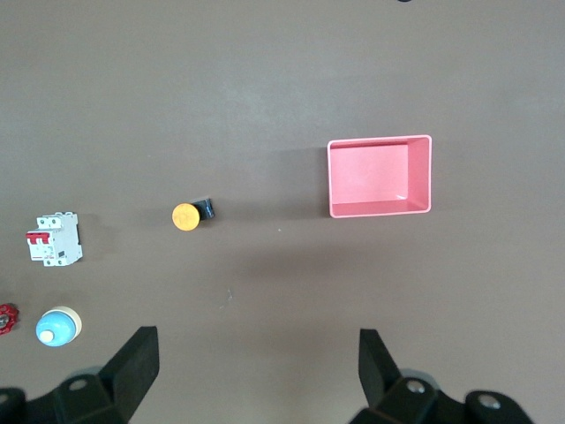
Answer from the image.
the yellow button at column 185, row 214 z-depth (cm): 47.7
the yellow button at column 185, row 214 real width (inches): 1.5
